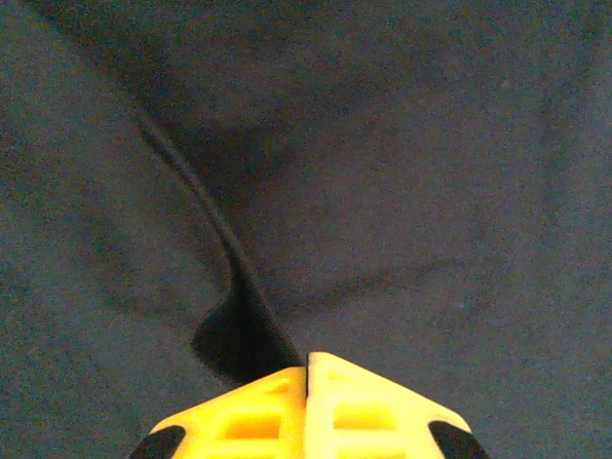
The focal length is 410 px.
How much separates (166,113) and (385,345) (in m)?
0.125

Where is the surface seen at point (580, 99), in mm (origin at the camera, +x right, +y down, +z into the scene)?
(107, -51, 157)

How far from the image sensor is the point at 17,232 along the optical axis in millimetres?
138

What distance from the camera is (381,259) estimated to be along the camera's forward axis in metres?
0.161

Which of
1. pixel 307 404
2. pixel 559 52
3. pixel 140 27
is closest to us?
pixel 307 404

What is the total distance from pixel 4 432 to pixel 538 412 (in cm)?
23.1

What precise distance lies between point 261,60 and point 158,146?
4.6cm

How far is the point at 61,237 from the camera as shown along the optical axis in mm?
140

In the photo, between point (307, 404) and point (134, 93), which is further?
point (134, 93)

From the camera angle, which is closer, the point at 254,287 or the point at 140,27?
the point at 140,27

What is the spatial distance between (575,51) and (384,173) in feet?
0.281

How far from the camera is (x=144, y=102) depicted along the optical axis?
134 millimetres

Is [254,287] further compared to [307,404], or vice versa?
[254,287]

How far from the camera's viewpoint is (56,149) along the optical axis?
0.133 m

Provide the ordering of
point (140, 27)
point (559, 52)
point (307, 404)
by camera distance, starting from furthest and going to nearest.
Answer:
point (559, 52)
point (140, 27)
point (307, 404)

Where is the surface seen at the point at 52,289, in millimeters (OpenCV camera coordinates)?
(-92, 22, 144)

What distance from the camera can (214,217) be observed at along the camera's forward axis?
14.6cm

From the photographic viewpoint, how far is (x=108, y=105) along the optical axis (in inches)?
5.21

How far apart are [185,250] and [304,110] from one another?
6.6 centimetres

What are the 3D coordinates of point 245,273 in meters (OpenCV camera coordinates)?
(-0.023, 0.017, 0.153)

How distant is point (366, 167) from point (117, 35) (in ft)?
0.310

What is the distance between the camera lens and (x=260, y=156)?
144 mm

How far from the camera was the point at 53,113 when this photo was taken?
130 millimetres
